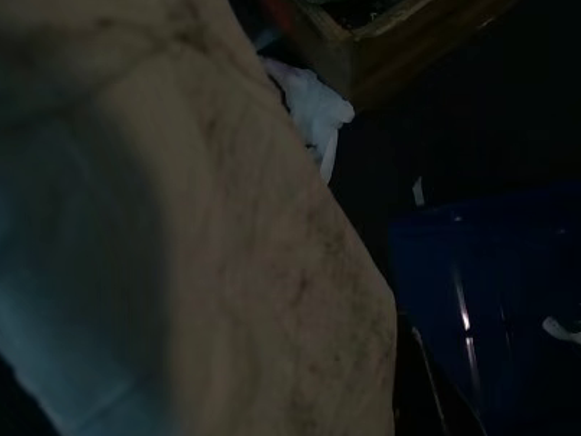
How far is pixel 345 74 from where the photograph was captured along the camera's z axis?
58.9 centimetres

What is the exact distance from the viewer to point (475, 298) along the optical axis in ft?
1.991

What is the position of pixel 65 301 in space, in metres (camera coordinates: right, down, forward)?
(-0.023, 0.009, 0.059)

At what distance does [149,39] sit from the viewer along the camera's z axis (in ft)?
0.223

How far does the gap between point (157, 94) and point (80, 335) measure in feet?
0.093

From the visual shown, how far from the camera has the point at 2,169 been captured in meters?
0.056

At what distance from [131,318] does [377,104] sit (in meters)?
0.636

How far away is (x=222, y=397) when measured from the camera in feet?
0.215

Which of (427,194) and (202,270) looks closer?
(202,270)

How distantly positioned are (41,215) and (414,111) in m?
0.643

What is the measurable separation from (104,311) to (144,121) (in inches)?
0.83

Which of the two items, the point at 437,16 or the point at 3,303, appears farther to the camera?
the point at 437,16

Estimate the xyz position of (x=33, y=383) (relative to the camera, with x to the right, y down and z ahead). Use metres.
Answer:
(-0.028, 0.018, 0.061)

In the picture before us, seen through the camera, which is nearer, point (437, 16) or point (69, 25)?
point (69, 25)

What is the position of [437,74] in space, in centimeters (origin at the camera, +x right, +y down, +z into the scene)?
(16.8, -16.4, 67.8)

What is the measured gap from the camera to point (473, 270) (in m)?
0.615

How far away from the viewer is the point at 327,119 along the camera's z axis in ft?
2.101

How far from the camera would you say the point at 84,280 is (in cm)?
5.9

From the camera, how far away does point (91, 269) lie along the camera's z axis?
0.060 m

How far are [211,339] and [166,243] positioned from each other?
12mm
